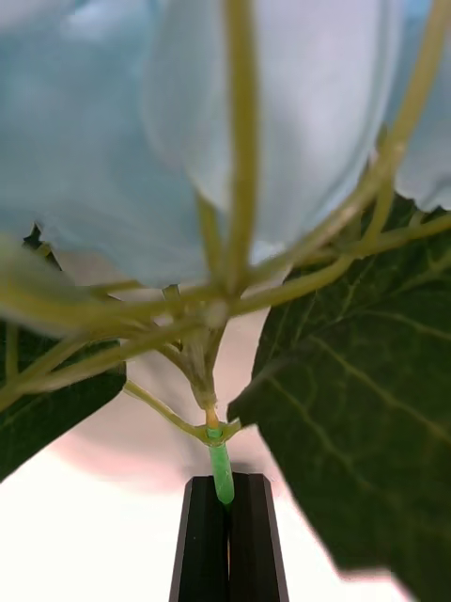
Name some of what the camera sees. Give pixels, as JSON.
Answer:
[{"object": "blue petals", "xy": [113, 142]}, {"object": "leaf", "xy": [367, 414]}]

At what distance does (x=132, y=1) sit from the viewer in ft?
0.151
